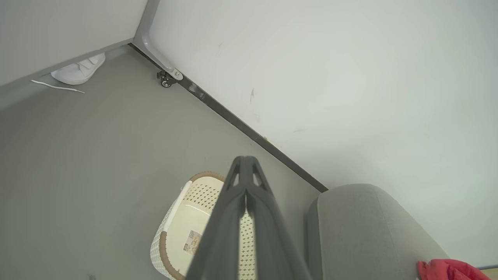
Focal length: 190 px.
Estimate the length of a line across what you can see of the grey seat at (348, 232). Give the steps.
Real size ≈ 38.6 cm
Opposite edges: (307, 232), (425, 232)
Apparent size = 425 - 307 = 118 px
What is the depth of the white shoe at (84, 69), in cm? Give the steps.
Real size ≈ 12.2 cm
Opposite edges: (58, 80), (101, 64)
Apparent size = √((101 - 58)² + (80 - 64)²) = 46 px
Distance = focal length × real size / apparent size = 190 × 12.2 / 46 = 50.4 cm
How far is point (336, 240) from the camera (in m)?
0.60
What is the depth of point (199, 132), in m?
0.71
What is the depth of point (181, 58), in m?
0.71
